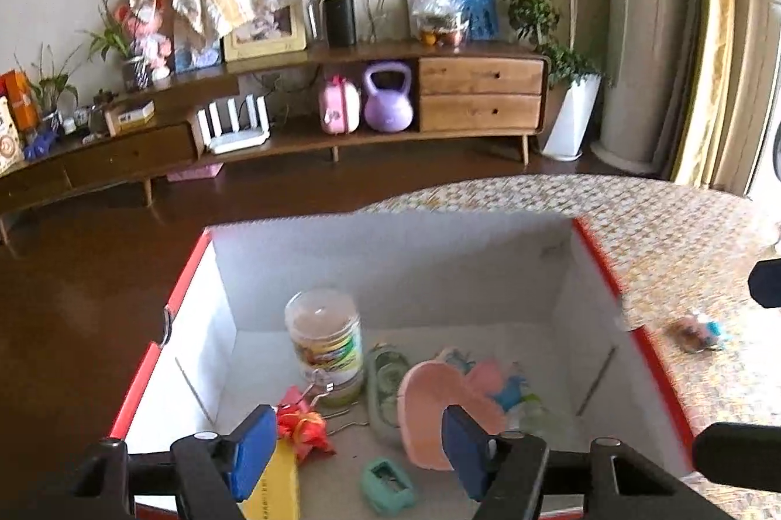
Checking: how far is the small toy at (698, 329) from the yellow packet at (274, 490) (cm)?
About 39.1 cm
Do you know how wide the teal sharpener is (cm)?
About 2.9 cm
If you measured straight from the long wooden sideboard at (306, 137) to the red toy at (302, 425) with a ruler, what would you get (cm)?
About 154.0 cm
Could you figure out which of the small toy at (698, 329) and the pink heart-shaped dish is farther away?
The small toy
